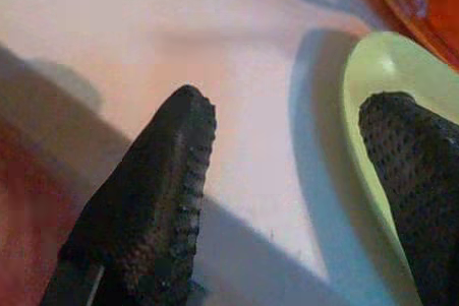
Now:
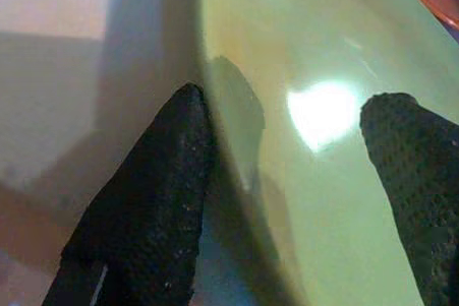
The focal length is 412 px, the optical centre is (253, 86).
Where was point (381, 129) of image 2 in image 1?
on the gripper
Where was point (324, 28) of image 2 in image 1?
hidden
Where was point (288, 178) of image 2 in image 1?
hidden
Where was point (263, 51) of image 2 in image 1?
hidden
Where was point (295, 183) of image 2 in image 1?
hidden
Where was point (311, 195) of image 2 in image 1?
hidden
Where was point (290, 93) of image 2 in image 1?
hidden
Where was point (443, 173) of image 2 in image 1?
on the gripper
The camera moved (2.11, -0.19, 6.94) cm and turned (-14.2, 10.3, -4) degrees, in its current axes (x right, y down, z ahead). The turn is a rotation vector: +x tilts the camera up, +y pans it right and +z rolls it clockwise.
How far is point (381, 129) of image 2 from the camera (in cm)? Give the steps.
Match in image 1: it moves with the camera, so can't triangulate
Estimated depth ≈ 9.4 cm
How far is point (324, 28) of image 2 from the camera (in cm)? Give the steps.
Match in image 1: hidden, so can't triangulate
Estimated depth ≈ 17.7 cm
